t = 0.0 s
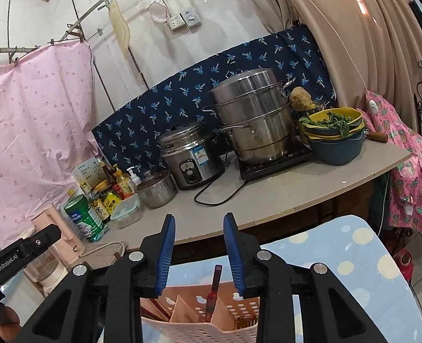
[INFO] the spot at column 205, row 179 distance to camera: 813 mm.
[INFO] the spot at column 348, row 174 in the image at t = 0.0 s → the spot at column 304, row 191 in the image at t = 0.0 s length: 161 mm.
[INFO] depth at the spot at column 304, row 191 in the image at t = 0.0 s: 507 mm.
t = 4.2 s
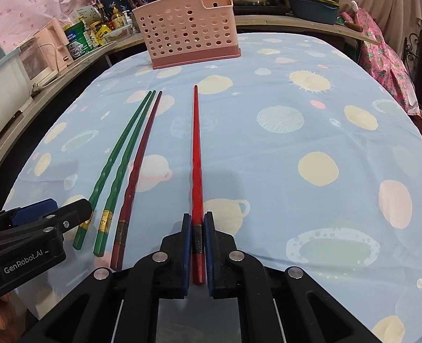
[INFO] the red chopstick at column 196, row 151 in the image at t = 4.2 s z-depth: 167 mm.
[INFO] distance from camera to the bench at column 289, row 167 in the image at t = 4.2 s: 143 mm.
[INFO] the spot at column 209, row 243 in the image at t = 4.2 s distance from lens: 87 mm.
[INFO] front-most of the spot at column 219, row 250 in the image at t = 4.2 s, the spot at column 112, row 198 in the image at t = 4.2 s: The spot at column 219, row 250 in the image at t = 4.2 s.
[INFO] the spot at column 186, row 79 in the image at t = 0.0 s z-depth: 902 mm.
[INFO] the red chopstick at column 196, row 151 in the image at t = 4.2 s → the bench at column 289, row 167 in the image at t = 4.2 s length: 81 mm.
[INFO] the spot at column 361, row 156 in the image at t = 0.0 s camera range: 506 mm.
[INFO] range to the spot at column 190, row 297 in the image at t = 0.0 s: 249 mm.
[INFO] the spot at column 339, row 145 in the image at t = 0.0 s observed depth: 480 mm.
